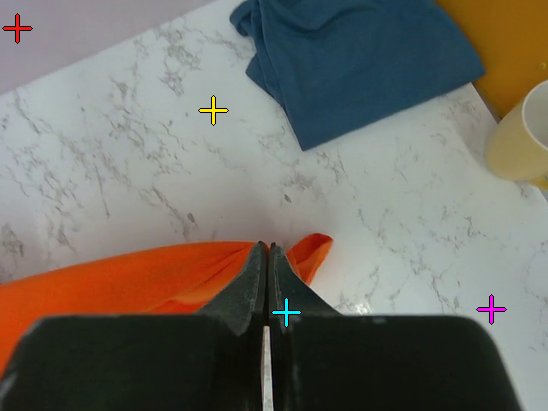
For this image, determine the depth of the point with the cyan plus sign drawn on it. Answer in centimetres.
7.7 cm
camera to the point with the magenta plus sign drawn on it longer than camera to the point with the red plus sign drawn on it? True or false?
false
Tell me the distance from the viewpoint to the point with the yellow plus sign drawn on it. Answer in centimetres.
47.4 cm
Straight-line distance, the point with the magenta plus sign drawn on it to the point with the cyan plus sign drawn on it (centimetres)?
38.4 cm
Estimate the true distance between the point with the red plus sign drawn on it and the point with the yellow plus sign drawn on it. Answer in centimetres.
28.7 cm
